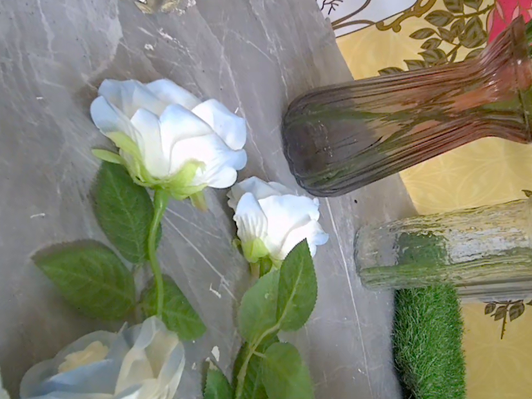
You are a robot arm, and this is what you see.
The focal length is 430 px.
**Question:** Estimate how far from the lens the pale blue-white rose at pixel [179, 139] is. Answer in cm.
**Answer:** 23 cm

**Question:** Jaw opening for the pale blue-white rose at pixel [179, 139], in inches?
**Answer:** 2 in

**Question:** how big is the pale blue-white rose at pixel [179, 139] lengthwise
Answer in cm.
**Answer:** 9 cm

